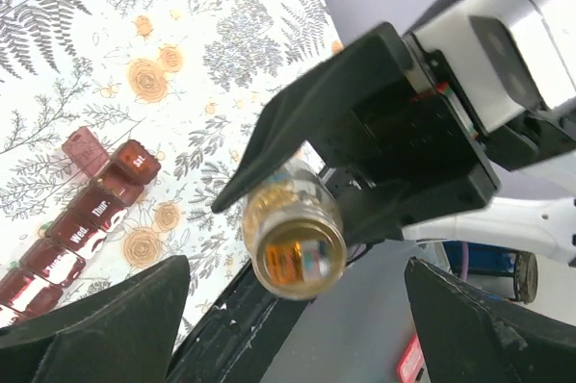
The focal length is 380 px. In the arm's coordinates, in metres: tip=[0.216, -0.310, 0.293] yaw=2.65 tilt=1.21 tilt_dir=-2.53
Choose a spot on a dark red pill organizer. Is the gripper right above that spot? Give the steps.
Dark red pill organizer: pixel (52, 264)
Spot straight below the gripper: (275, 265)
Offset right in the image: about -0.011 m
Offset up in the image: about -0.001 m
Image right, in the arm's axes = (cos(yaw), sin(yaw)) = (cos(2.65), sin(2.65)) = (-0.882, 0.472)
Image up, in the arm's axes = (-sin(yaw), cos(yaw)) = (-0.472, -0.882)
Move = offset right * image right + offset up * image up = -0.011 * (-0.882, 0.472) + (-0.001) * (-0.472, -0.882) = (0.010, -0.004) m
Goal = tip + move = (0.216, -0.310) + (0.010, -0.004) = (0.226, -0.314) m
Distance to move = sqrt(0.010^2 + (-0.004)^2) = 0.011 m
Lined up (within 0.02 m)? 0.011 < 0.02, so yes
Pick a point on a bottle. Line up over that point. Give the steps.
Bottle: pixel (292, 221)
Spot straight below the gripper: (275, 265)
Offset right in the image: about 0.000 m
Offset up in the image: about 0.017 m
Image right, in the arm's axes = (cos(yaw), sin(yaw)) = (cos(2.65), sin(2.65)) = (-0.882, 0.472)
Image up, in the arm's axes = (-sin(yaw), cos(yaw)) = (-0.472, -0.882)
Move = offset right * image right + offset up * image up = 0.000 * (-0.882, 0.472) + 0.017 * (-0.472, -0.882) = (-0.008, -0.015) m
Goal = tip + move = (0.216, -0.310) + (-0.008, -0.015) = (0.208, -0.325) m
Distance to move = sqrt((-0.008)^2 + (-0.015)^2) = 0.017 m
Lined up to begin with (within 0.02 m)? 0.017 < 0.02, so yes
